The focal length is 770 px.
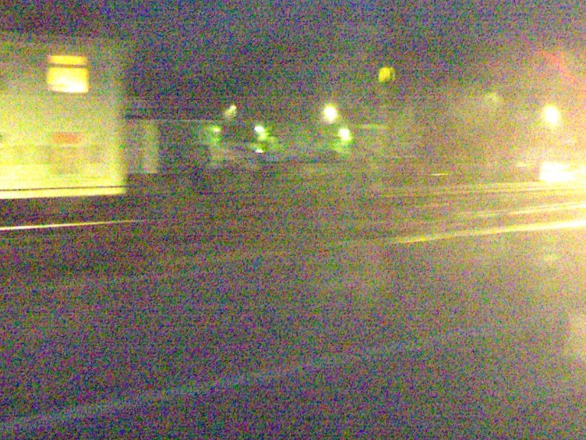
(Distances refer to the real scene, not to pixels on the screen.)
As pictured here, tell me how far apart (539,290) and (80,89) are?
31.7 metres

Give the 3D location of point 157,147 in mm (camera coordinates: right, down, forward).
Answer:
(-7129, -3622, 39905)

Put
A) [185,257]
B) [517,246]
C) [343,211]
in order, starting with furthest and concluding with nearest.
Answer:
1. [343,211]
2. [517,246]
3. [185,257]

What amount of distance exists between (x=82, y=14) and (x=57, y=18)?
131cm

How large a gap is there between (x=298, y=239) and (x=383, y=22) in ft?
38.5

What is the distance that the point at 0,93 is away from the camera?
34.1 metres

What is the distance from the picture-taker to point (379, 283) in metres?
7.82

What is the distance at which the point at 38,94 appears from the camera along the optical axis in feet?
115

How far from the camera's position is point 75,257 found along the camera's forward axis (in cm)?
922

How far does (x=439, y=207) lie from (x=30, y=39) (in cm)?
2665

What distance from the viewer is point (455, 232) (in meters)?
11.9

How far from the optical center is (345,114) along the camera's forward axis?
63436mm

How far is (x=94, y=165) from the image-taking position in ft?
120

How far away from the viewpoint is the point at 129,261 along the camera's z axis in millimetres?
9435

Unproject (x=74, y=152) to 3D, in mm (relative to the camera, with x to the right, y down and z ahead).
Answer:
(-10424, -3090, 36403)

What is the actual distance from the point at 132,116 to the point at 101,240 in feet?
99.5

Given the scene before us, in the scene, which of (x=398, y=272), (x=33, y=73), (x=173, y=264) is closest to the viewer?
(x=398, y=272)

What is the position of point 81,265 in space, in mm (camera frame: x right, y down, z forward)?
(-2504, 512, 9150)

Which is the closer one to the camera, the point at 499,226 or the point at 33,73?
the point at 499,226

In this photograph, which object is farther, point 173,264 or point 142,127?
point 142,127

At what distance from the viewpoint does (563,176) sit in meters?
15.8

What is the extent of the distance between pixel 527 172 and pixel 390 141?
22.7 ft

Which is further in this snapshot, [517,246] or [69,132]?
[69,132]
